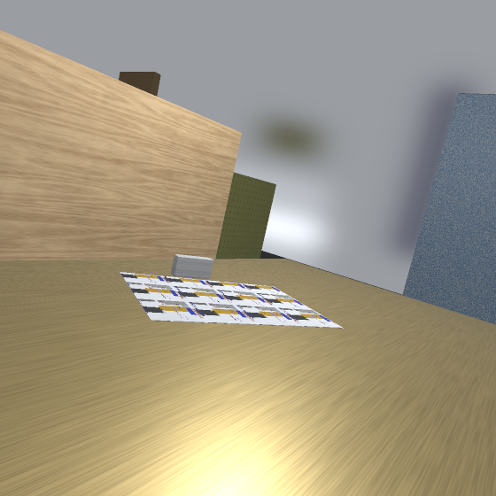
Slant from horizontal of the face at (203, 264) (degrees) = 89
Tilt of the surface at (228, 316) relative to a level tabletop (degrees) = 0
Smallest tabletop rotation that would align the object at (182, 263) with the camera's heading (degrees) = 56
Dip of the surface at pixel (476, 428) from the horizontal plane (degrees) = 0
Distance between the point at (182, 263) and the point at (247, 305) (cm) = 15
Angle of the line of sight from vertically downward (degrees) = 82
